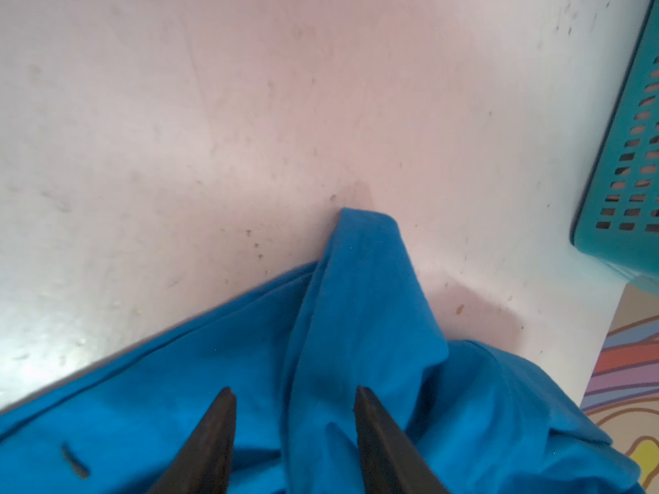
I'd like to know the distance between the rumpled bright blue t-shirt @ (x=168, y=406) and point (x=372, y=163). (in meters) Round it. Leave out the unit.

0.14

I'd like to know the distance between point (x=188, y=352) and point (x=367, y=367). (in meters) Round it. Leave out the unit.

0.07

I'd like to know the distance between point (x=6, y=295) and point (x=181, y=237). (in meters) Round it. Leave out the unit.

0.05

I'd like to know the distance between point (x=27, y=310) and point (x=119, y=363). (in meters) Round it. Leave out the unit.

0.03

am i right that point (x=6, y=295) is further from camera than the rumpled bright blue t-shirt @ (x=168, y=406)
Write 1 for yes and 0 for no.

0

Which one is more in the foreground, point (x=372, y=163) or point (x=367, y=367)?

point (x=367, y=367)

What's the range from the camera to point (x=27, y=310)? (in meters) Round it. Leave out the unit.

0.08

